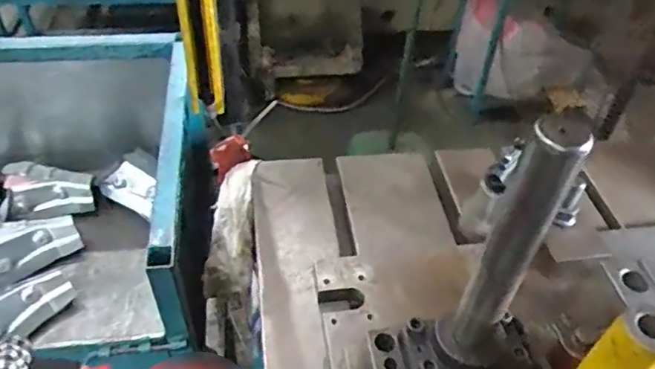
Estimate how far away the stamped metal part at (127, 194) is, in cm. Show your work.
Edge pixels: (98, 183), (151, 213)
True size ≈ 15.1 cm
Size in the image = √((151 - 98)² + (213 - 183)²) = 61 px
Focal length ≈ 540 px
Distance = focal length · true size / size in the image = 540 · 15.1 / 61 = 133.7 cm
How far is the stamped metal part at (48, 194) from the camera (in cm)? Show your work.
Edge pixels: (0, 204), (94, 198)
True size ≈ 22.9 cm
Size in the image = √((94 - 0)² + (204 - 198)²) = 94 px
Distance = focal length · true size / size in the image = 540 · 22.9 / 94 = 131.6 cm
